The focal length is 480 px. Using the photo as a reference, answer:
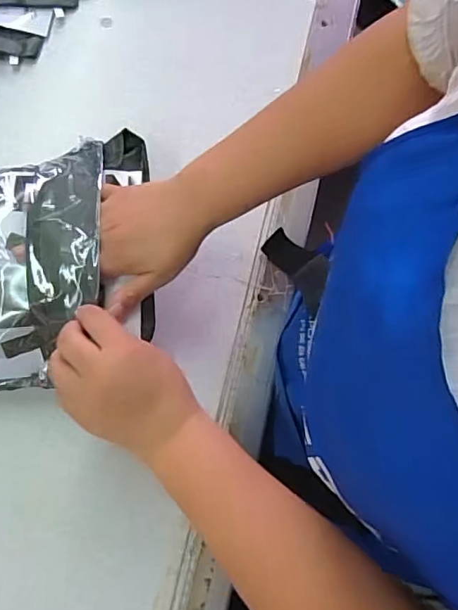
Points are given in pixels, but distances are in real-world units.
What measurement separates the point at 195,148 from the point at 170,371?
0.996 feet

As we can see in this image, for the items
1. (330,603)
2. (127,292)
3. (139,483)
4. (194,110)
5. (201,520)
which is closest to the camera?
(330,603)

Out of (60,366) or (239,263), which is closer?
(60,366)

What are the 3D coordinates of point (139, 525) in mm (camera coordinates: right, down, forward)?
(-89, 204, 448)

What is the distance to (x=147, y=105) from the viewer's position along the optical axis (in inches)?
21.79

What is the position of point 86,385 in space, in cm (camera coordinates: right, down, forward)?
(-10.6, 5.8, 33.4)

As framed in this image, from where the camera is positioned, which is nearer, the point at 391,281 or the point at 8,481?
the point at 391,281

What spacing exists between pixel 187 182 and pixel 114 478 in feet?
0.921

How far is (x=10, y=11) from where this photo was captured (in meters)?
0.528

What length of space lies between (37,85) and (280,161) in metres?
0.333

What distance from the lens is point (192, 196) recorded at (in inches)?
15.31

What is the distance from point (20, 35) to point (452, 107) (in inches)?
20.38

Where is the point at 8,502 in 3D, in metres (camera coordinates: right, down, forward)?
(-0.210, 0.185, 0.423)

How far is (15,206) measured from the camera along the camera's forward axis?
1.361ft

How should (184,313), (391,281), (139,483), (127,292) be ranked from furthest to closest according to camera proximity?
(184,313) > (139,483) > (127,292) > (391,281)

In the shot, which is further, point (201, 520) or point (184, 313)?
point (184, 313)

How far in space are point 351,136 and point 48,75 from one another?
0.370 meters

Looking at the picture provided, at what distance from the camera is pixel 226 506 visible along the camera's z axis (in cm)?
33.3

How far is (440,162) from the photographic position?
0.234 meters

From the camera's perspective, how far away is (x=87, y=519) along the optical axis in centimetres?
44.0

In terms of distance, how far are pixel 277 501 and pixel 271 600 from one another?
0.057 metres

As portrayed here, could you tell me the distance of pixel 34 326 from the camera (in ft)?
1.301

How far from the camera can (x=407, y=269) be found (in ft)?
0.723
